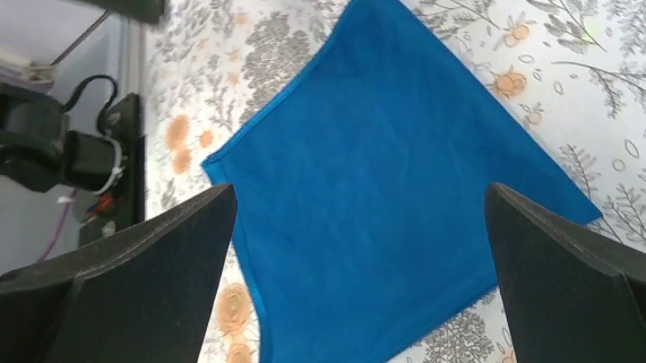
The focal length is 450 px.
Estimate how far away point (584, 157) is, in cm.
25.5
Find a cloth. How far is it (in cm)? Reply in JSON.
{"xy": [360, 174], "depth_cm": 33.3}
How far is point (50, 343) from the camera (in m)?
0.062
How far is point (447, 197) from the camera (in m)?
0.290
